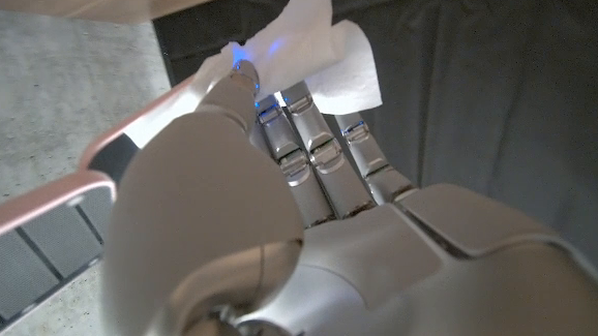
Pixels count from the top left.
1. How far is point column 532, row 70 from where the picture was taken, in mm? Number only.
329
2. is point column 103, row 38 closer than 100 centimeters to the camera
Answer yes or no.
yes
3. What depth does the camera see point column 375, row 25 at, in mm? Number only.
408
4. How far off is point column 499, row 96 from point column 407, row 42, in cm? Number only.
16
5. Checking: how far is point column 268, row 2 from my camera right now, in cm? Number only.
50
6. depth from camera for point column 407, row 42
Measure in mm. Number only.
392
